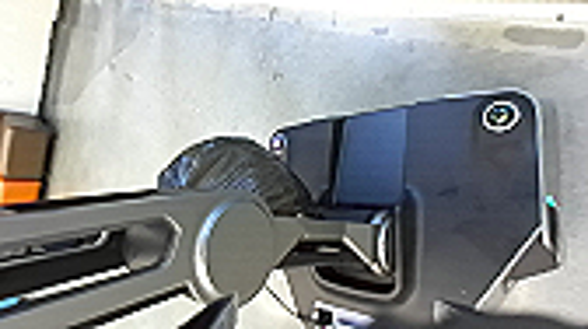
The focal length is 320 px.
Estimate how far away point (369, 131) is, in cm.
70.6
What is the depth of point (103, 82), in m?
2.465
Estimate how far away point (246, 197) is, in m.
0.341
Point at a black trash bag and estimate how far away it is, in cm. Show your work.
Location: (229, 162)
Edge pixels: (177, 157), (304, 185)
Span in pixels = sqrt((304 - 177)**2 + (185 - 157)**2) = 130 px
Physical span ~ 24.5 cm
Depth = focal length * physical span / span in pixels = 320 * 24.5 / 130 = 60.3 cm
